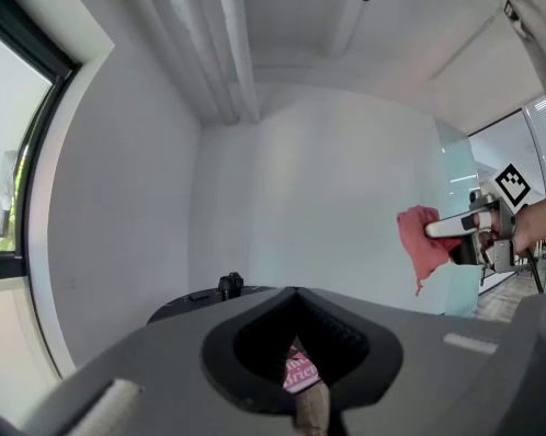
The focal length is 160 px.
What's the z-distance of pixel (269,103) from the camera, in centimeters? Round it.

The depth of pixel (269,103) is 139 cm.

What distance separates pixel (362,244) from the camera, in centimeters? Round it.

In camera coordinates, pixel (362,244) has a depth of 120 cm.

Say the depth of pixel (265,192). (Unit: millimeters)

Relative to the camera, pixel (265,192) sits at a depth of 1289 mm.

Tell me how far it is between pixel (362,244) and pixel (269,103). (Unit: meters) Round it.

From pixel (362,244) to pixel (269,103) it is 1.54 m.

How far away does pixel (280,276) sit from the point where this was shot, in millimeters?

Pixel (280,276) is at a depth of 1227 mm.

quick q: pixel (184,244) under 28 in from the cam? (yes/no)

no

